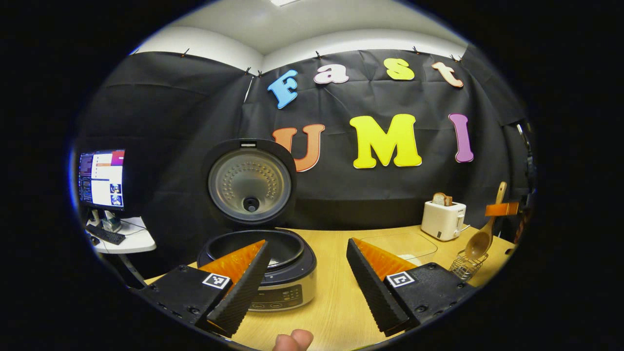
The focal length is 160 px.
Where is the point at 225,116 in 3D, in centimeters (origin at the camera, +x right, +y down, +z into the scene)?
(-56.9, -46.6, 87.4)

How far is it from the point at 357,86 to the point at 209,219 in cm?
123.5

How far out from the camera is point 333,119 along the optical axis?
2.504ft

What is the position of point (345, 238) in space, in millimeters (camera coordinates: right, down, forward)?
(158, 299, 614)

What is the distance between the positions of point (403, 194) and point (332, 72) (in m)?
0.90

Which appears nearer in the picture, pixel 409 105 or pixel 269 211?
pixel 269 211

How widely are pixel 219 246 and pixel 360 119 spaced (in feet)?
2.59

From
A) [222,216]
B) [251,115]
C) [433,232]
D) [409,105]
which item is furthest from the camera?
[251,115]

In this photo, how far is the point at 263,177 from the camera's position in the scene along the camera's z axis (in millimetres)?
349

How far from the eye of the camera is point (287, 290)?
18.0cm

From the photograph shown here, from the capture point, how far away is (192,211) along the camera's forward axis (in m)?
0.69

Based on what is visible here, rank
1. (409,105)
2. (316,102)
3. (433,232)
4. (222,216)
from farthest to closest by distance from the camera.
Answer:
(316,102), (409,105), (433,232), (222,216)

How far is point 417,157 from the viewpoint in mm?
582

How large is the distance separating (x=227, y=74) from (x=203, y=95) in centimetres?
30.6

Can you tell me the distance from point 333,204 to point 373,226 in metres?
0.24

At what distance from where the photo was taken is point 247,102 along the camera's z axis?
99.8 centimetres

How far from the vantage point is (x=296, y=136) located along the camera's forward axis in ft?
2.78

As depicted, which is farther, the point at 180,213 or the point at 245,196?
the point at 180,213

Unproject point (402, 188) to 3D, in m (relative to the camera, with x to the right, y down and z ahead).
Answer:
(0.421, 0.060, 0.614)

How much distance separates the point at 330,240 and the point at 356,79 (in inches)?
37.94

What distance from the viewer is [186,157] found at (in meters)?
0.68

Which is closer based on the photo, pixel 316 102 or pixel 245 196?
pixel 245 196

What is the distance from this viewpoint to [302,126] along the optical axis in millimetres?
837
